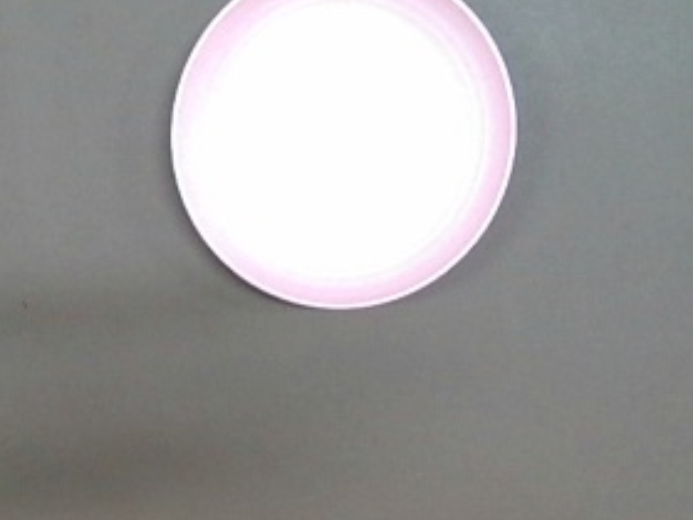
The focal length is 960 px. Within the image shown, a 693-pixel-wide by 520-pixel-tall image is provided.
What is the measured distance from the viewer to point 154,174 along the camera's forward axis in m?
0.580

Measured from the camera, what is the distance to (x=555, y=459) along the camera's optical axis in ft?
2.029

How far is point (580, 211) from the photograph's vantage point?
601 mm

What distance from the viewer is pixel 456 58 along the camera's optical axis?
0.572 m

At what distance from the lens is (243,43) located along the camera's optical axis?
562mm

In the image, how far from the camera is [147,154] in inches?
22.78

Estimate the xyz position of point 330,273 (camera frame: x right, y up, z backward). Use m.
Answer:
(-0.011, -0.009, -0.579)

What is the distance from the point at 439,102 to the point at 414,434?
20.3cm

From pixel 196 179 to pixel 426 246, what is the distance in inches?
5.55

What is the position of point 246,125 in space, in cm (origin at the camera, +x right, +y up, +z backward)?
(-6.0, 7.7, -56.8)

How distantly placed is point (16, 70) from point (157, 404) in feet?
0.723

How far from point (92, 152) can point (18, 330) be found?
0.397ft

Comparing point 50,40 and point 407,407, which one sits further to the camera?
point 407,407

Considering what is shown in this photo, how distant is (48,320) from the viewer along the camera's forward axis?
0.586 meters

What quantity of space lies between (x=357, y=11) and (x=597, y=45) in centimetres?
14.1

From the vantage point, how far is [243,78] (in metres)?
0.565

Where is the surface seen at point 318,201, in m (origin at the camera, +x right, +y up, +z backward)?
(-0.018, 0.033, -0.576)

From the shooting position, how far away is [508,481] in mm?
618

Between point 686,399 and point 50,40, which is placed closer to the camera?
point 50,40
